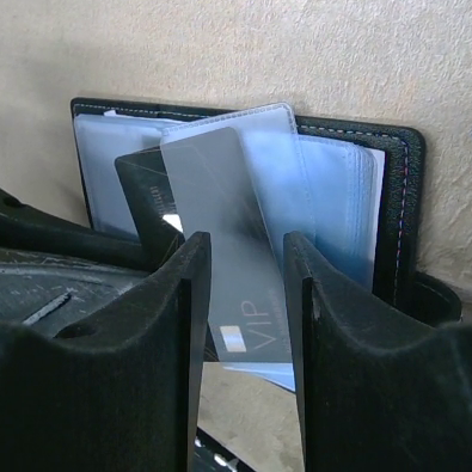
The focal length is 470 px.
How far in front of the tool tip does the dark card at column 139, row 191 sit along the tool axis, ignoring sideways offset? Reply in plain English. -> 0.030 m along the approach axis.
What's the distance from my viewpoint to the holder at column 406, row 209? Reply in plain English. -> The camera is 0.122 m from the holder at column 406, row 209.
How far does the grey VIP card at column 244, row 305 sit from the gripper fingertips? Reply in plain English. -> I'd put it at 0.029 m.
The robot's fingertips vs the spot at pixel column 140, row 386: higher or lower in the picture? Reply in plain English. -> The robot's fingertips are higher in the picture.
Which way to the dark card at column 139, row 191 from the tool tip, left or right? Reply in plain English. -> Left, that's it.
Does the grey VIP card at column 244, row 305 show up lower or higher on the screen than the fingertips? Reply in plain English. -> The grey VIP card at column 244, row 305 is lower in the picture.
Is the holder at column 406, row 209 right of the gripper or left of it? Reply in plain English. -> Right, no doubt.
